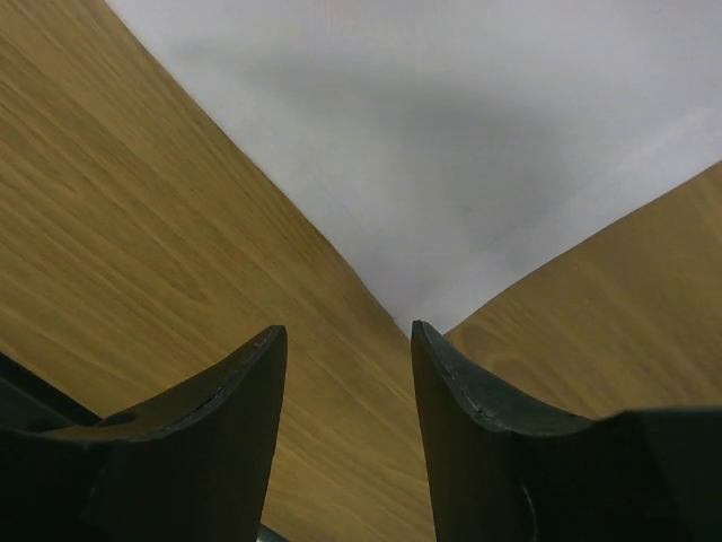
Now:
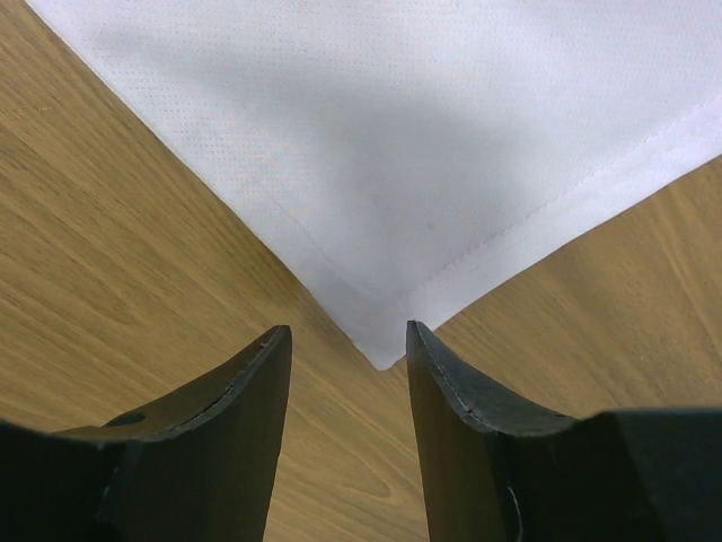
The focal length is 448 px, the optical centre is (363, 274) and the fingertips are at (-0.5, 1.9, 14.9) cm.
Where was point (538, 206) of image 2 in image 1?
[575, 189]
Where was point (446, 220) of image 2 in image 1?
[482, 204]
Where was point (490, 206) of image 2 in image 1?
[526, 190]
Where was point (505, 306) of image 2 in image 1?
[546, 291]
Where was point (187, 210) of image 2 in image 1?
[249, 197]
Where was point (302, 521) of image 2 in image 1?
[352, 500]
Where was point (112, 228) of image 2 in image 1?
[187, 214]
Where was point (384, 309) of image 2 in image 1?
[424, 289]
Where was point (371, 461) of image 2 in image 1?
[417, 444]
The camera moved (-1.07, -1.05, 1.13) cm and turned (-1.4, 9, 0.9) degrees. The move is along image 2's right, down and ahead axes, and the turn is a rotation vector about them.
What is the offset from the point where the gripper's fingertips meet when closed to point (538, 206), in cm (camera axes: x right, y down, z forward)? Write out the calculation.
Match in image 1: (575, 189)
Lens distortion: small
Corrected for the turn = (575, 189) rotated by (1.4, -9, -0.9) degrees = (494, 180)
Shift in x = 494 - 538 = -44 px
Pixels from centre = 494 - 363 = 131 px
Depth = (focal length * move right - pixels from centre * move ahead) / shift = (448 * (-1.07) - 131 * 1.13) / (-44) = (-479.36 - 148.03) / (-44) = -627.39 / (-44) = 14.3 cm
Right of the camera = (x - centre x) * depth / focal length = (538 - 363) * 14.3 / 448 = 5.6 cm
Down from the camera = (y - centre y) * depth / focal length = (206 - 274) * 14.3 / 448 = -2.2 cm
Offset = (right, down, depth) - fingertips = (5.6, -2.2, 14.3) - (-0.5, 1.9, 14.9) = (6.1, -4.1, -0.6) cm
Would the fingertips close on that exact spot? no
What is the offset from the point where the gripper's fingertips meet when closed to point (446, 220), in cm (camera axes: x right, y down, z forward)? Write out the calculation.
Match in image 1: (482, 204)
Lens distortion: small
Corrected for the turn = (482, 204) rotated by (1.4, -9, -0.9) degrees = (408, 194)
Shift in x = 408 - 446 = -38 px
Pixels from centre = 408 - 363 = 45 px
Depth = (focal length * move right - pixels from centre * move ahead) / shift = (448 * (-1.07) - 45 * 1.13) / (-38) = (-479.36 - 50.85) / (-38) = -530.21 / (-38) = 14.0 cm
Right of the camera = (x - centre x) * depth / focal length = (446 - 363) * 14.0 / 448 = 2.6 cm
Down from the camera = (y - centre y) * depth / focal length = (220 - 274) * 14.0 / 448 = -1.7 cm
Offset = (right, down, depth) - fingertips = (2.6, -1.7, 14.0) - (-0.5, 1.9, 14.9) = (3.1, -3.6, -0.9) cm
Would the fingertips close on that exact spot? no
